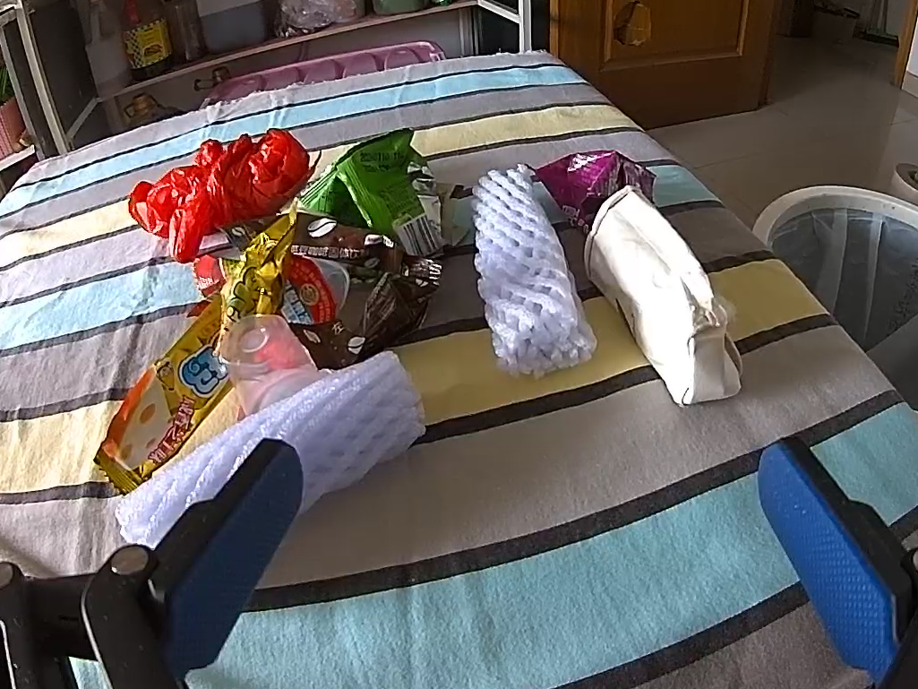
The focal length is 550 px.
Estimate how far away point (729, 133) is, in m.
1.528
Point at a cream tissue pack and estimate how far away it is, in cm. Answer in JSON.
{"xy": [663, 295], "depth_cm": 19.6}
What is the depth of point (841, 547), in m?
0.071
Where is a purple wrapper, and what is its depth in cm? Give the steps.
Location: (591, 178)
Edges: (555, 200), (639, 165)
Apparent size = √((639 − 555)² + (200 − 165)²) = 91 px
Actual size ≈ 4.6 cm
Distance = focal length × actual size ÷ apparent size = 550 × 4.6 ÷ 91 = 27.8 cm
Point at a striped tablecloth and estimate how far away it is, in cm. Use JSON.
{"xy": [537, 564], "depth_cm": 15.4}
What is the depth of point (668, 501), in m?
0.168
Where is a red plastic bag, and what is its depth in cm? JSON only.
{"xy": [224, 187], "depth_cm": 26.6}
